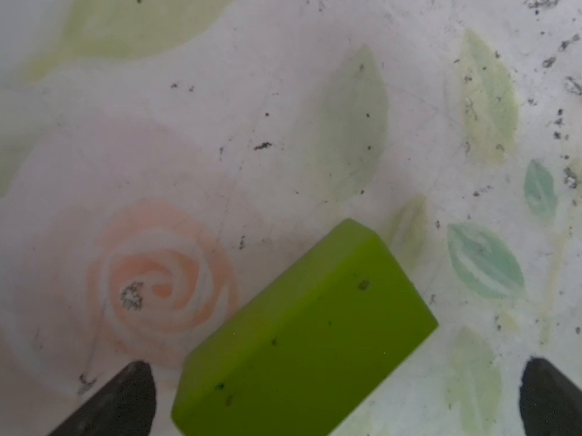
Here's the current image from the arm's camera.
Distance from the claw tips to the small lime-green wooden block at pixel (303,364) is estimated at 10 millimetres.
